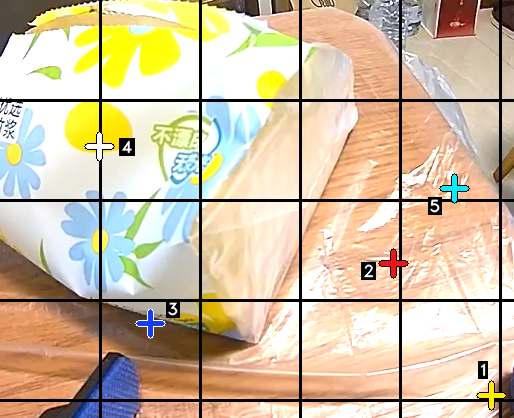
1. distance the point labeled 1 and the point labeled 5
about 7.0cm
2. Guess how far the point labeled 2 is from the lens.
about 12.6cm
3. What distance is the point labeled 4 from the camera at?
about 10.4cm
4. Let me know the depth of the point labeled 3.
about 12.4cm
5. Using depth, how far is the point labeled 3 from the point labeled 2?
about 7.3cm
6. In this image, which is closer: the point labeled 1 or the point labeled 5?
the point labeled 1
